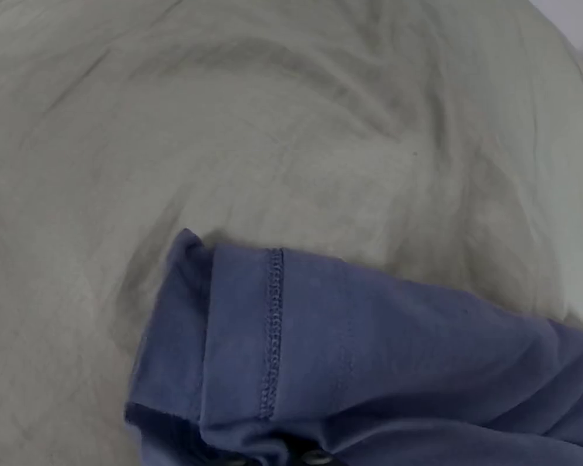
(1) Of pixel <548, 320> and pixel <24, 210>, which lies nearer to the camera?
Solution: pixel <24, 210>
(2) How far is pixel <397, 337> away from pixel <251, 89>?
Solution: 11.4cm
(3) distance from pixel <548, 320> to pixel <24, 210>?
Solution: 25.1cm
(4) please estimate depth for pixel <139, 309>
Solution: 9.9cm
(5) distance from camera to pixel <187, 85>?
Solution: 12.8cm
